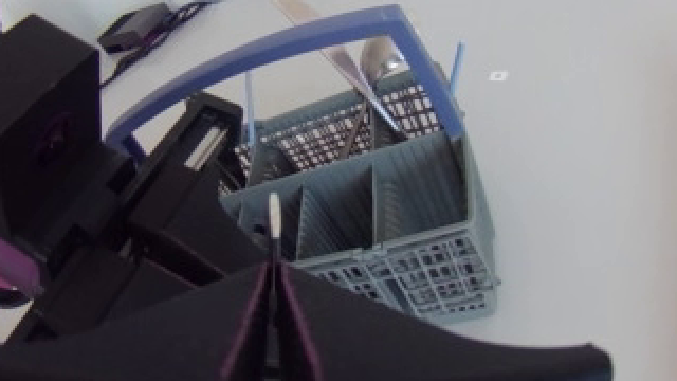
(1) am i right that pixel (x=333, y=276) is further from camera than pixel (x=106, y=180)
Solution: yep
(2) Where along the depth axis is pixel (x=513, y=164), counting from the camera? Roughly is fine. Reply in plain English.
Solution: The range from the camera to pixel (x=513, y=164) is 401 millimeters.
(3) Which has the lower depth value, pixel (x=654, y=64) or pixel (x=221, y=233)? Reply in plain English.
Solution: Weighing pixel (x=654, y=64) against pixel (x=221, y=233) for camera distance, the nearer is pixel (x=221, y=233).
(4) I'd like to know the distance between pixel (x=654, y=64) and pixel (x=513, y=164). Roughly is fine. Reply in plain English.
Solution: The straight-line distance between pixel (x=654, y=64) and pixel (x=513, y=164) is 187 millimeters.
(5) For this image, determine the depth of pixel (x=652, y=286). Roughly is fine. Reply in plain English.
Solution: Pixel (x=652, y=286) is at a depth of 278 millimeters.
